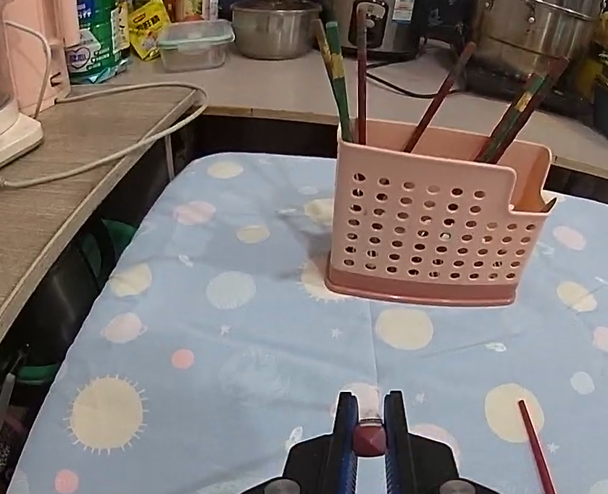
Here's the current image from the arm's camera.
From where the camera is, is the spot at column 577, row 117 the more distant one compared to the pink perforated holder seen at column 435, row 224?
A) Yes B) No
A
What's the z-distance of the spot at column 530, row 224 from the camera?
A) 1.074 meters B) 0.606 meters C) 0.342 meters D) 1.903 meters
C
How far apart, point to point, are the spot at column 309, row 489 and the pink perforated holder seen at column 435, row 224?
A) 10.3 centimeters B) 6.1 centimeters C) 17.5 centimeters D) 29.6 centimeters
D
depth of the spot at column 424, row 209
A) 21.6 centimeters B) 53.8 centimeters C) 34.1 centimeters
C
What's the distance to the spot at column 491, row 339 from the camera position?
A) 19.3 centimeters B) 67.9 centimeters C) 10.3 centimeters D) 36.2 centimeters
D
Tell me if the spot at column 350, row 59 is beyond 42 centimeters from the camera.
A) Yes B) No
A
